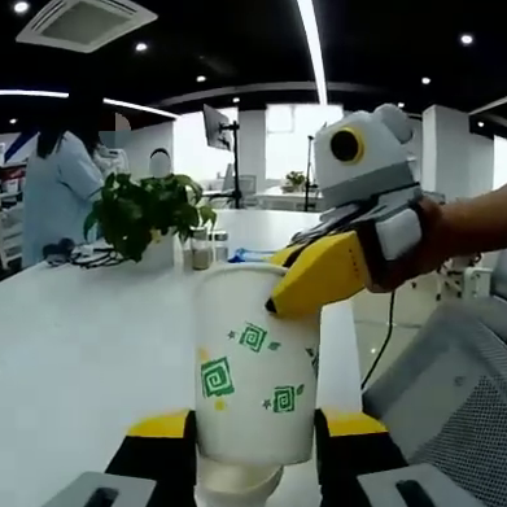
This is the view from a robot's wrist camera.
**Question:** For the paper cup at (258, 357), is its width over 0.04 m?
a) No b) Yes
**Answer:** b

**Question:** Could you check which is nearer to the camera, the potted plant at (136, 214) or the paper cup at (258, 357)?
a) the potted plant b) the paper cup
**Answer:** b

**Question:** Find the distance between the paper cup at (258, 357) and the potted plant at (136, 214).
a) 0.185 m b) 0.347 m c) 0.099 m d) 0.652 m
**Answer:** d

